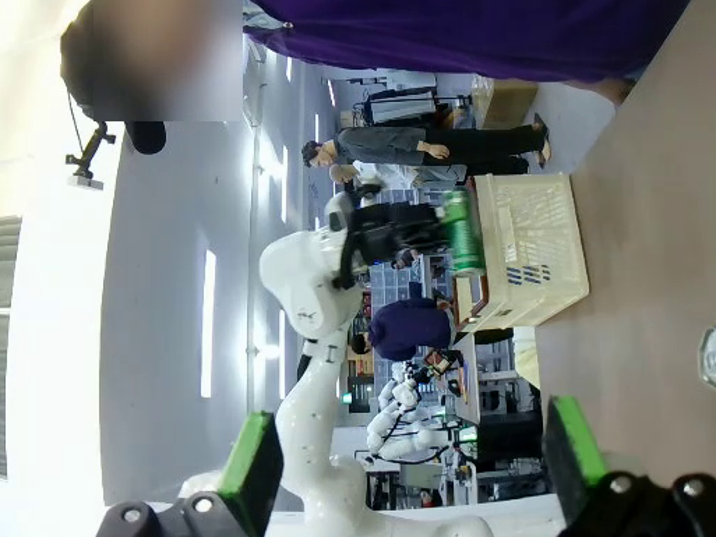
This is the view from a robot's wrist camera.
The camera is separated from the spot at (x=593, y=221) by 0.83 metres.
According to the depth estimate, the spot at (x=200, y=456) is 2.68 metres from the camera.
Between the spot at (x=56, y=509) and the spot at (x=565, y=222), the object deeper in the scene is the spot at (x=56, y=509).
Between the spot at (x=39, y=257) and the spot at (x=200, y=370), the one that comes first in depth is the spot at (x=39, y=257).
